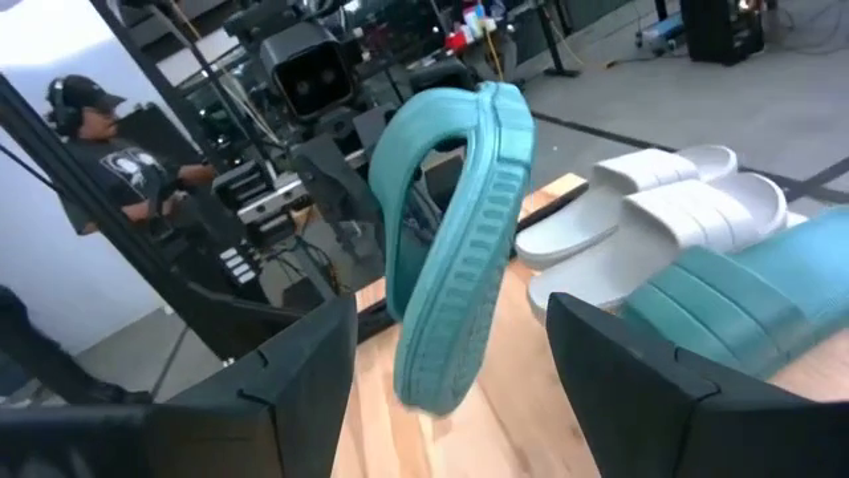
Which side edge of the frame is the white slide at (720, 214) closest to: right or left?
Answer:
right
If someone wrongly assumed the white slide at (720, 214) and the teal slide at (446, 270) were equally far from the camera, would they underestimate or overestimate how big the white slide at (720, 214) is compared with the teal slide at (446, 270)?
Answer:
underestimate
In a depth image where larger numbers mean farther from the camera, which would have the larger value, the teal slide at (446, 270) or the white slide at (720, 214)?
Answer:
the white slide
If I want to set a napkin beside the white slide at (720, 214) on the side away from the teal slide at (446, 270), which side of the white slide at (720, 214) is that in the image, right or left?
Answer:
right
